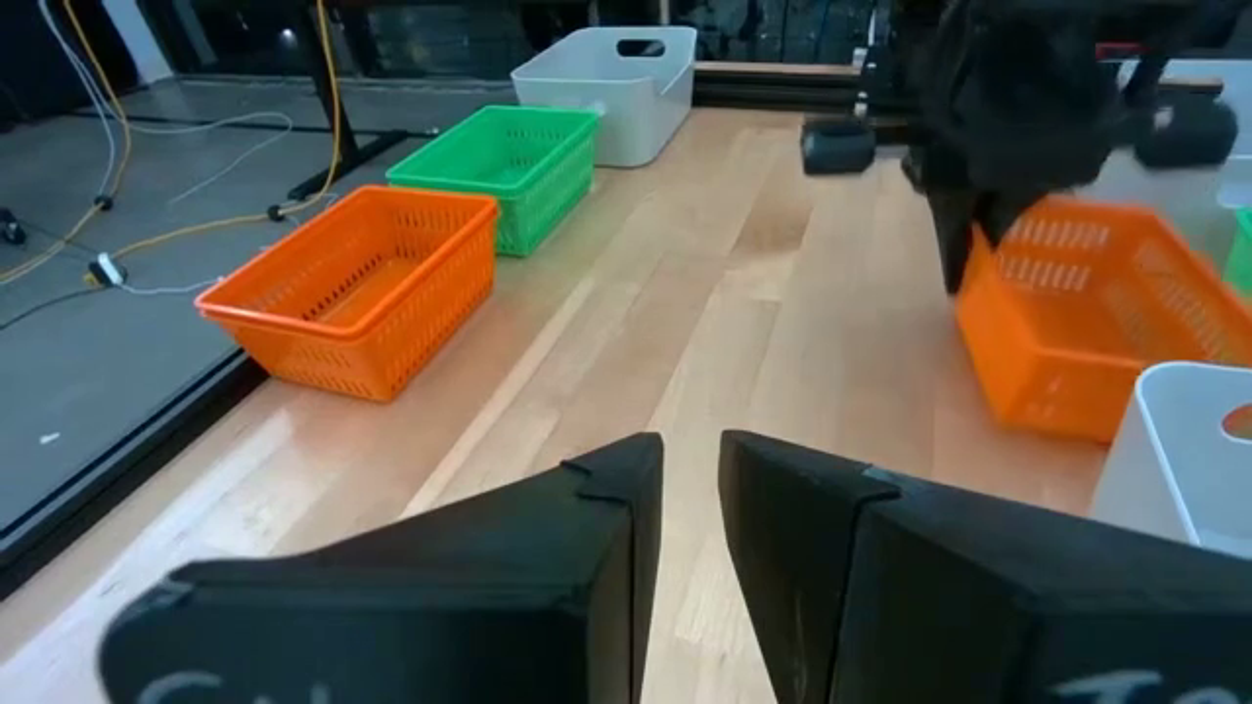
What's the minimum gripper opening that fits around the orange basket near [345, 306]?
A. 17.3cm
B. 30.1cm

A

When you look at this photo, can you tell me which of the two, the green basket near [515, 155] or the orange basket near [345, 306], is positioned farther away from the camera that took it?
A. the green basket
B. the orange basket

A

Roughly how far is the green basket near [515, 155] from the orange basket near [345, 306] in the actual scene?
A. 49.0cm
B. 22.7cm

B

